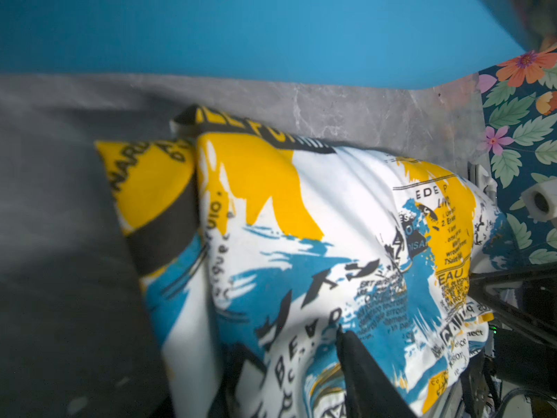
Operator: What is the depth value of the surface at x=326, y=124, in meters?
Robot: 0.151 meters
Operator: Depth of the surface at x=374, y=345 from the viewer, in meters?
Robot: 0.105 meters
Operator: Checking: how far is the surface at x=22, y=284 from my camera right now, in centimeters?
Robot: 6.7 centimeters
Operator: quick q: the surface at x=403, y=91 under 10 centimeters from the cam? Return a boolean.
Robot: false
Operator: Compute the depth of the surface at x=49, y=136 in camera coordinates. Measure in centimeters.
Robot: 7.1 centimeters
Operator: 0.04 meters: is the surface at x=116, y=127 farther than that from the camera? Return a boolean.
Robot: true
